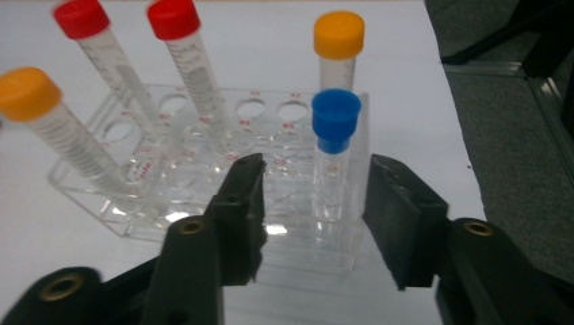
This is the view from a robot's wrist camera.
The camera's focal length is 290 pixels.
1. Moving the end red-capped tube at (169, 15) only sideways to close the gap with the blue cap at (336, 104), does it go left or right?
A) left B) right
B)
2. If I tell you to grab whichever is farther right in the image, which do you take, the end red-capped tube at (169, 15) or the orange-capped tube at (340, 26)?
A) the end red-capped tube B) the orange-capped tube
B)
3. If the image's left-right axis were reversed, which side of the orange-capped tube at (340, 26) would the orange cap at (30, 94) be on: right or left?
A) right B) left
A)
4. To back away from the orange cap at (30, 94), should the gripper move toward the right or left side of the image?
A) left B) right
B)
